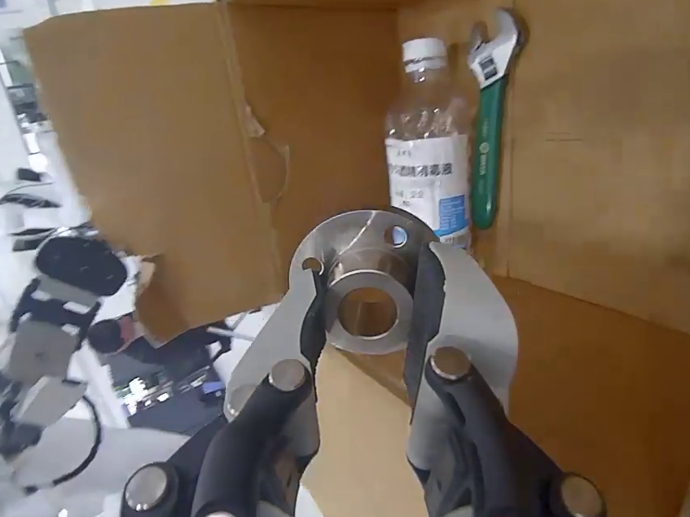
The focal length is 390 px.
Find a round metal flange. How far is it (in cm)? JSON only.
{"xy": [355, 244], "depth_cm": 13.4}
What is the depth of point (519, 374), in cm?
22.0
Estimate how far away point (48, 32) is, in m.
0.225
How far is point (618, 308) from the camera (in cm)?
25.5
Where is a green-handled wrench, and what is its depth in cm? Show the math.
Position in the image: (489, 133)
Edge pixels: (471, 203), (503, 9)
Apparent size = √((503 − 471)² + (203 − 9)²) = 197 px
Real size ≈ 13.4 cm
Depth = focal length × real size / apparent size = 390 × 13.4 / 197 = 26.5 cm
